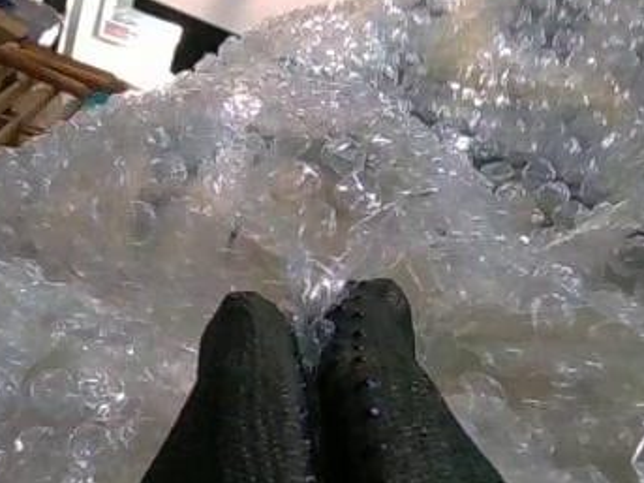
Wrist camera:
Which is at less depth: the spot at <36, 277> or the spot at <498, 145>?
the spot at <36, 277>
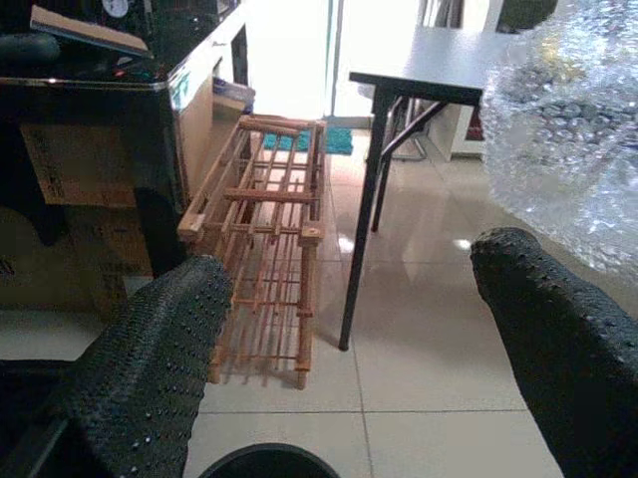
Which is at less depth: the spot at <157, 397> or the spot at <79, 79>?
the spot at <157, 397>
